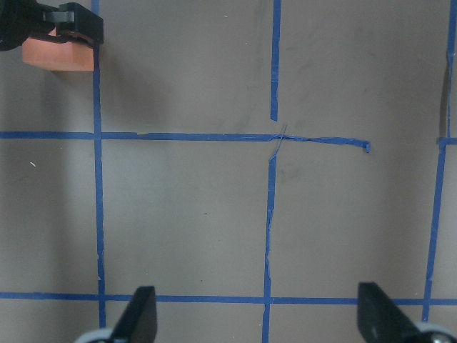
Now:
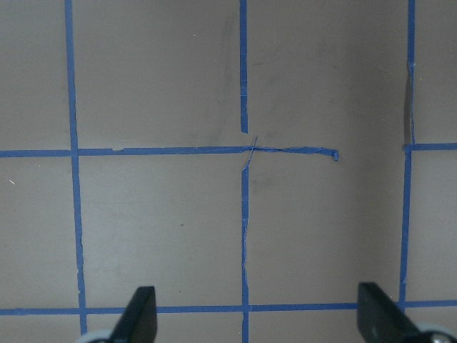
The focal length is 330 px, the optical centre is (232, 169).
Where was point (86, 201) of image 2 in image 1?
[108, 186]
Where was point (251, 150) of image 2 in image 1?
[280, 139]
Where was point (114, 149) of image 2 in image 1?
[138, 133]
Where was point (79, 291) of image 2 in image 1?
[99, 278]
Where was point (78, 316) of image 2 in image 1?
[97, 302]
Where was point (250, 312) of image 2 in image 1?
[271, 304]
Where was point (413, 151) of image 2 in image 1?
[447, 146]
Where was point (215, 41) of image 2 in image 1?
[247, 23]
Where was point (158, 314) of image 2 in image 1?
[178, 303]
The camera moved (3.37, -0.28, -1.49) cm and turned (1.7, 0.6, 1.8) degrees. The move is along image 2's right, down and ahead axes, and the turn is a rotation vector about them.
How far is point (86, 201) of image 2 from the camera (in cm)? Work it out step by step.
In image 1: (108, 186)
Lens distortion: small
Corrected for the turn = (108, 186) rotated by (-1.7, -0.6, -1.8) degrees = (105, 200)
Parallax in x = 105 - 86 = 19 px
Pixels from centre = 105 - 232 = -127 px
Depth = (focal length × move right - pixels from centre × move ahead) / parallax = (330 × 3.37 - (-127) × (-1.49)) / 19 = (1112.1 - 189.23) / 19 = 922.87 / 19 = 48.6 cm
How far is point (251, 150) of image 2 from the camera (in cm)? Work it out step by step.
In image 1: (280, 139)
Lens distortion: small
Corrected for the turn = (280, 139) rotated by (-1.7, -0.6, -1.8) degrees = (276, 147)
Parallax in x = 276 - 251 = 25 px
Pixels from centre = 276 - 232 = 44 px
Depth = (focal length × move right - pixels from centre × move ahead) / parallax = (330 × 3.37 - 44 × (-1.49)) / 25 = (1112.1 - (-65.56)) / 25 = 1177.66 / 25 = 47.1 cm
